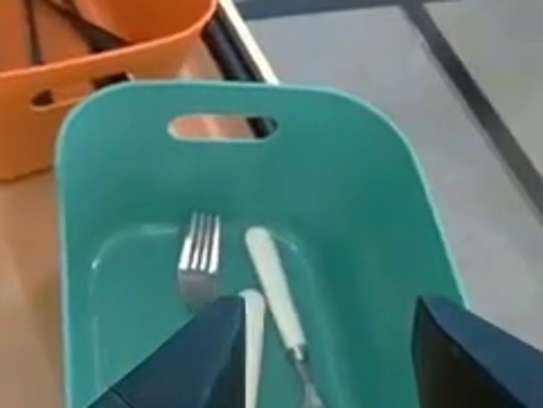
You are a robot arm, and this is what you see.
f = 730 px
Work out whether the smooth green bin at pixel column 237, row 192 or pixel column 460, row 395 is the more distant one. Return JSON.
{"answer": "smooth green bin at pixel column 237, row 192"}

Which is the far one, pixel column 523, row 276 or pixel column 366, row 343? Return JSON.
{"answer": "pixel column 523, row 276"}

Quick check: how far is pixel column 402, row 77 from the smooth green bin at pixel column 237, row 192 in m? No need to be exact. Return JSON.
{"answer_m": 1.48}

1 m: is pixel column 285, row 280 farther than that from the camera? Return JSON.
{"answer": false}

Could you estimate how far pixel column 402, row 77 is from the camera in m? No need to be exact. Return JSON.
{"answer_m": 1.85}

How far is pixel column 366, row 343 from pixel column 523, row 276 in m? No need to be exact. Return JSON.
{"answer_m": 1.30}

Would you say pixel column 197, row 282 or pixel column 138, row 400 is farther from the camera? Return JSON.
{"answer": "pixel column 197, row 282"}

